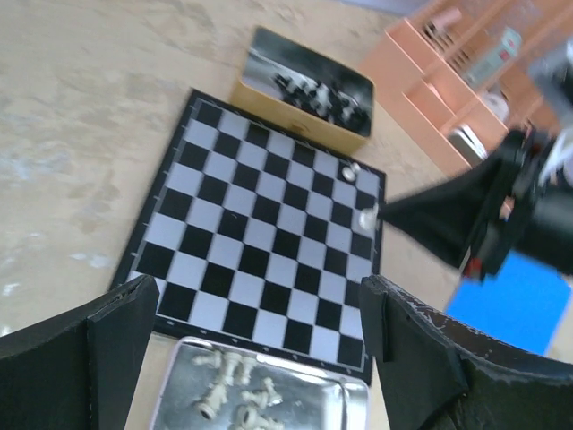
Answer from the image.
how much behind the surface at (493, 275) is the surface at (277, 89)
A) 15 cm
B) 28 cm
B) 28 cm
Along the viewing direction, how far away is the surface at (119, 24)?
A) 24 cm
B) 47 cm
B) 47 cm
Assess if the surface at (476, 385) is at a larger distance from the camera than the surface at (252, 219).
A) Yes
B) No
B) No
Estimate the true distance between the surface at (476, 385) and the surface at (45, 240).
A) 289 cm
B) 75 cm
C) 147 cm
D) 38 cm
D) 38 cm
